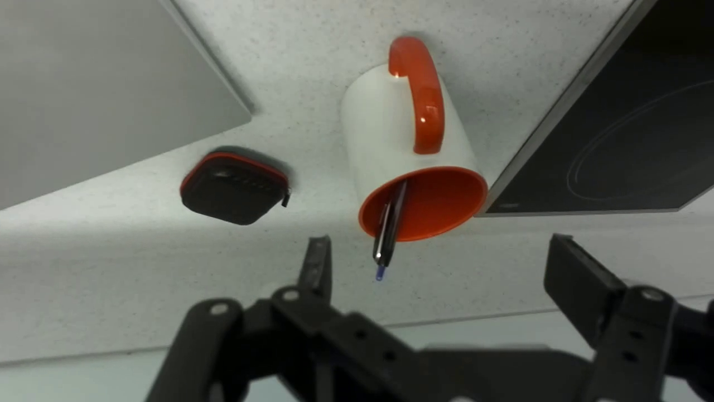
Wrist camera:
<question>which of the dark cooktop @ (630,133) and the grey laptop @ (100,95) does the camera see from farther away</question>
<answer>The dark cooktop</answer>
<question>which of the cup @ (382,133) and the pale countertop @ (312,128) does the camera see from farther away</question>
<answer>The pale countertop</answer>
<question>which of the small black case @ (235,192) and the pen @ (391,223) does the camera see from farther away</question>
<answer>The small black case</answer>
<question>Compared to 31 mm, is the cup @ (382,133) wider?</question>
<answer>Yes</answer>
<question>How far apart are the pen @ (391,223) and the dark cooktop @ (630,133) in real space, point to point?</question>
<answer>~27.0 cm</answer>
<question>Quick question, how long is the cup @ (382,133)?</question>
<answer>~12.4 cm</answer>
